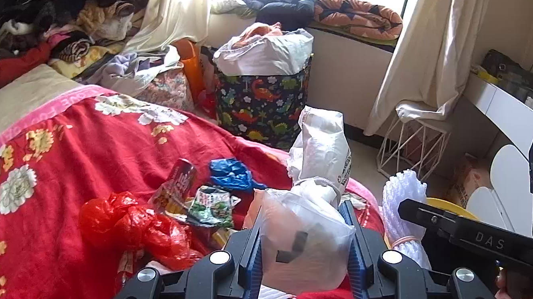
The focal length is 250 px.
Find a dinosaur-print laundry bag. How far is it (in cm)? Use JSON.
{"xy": [259, 109], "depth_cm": 121.5}
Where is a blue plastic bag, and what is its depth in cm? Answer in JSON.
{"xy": [230, 174], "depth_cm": 33.5}
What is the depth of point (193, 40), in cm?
141.0
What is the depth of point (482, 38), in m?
1.066
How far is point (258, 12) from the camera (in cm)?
137.3
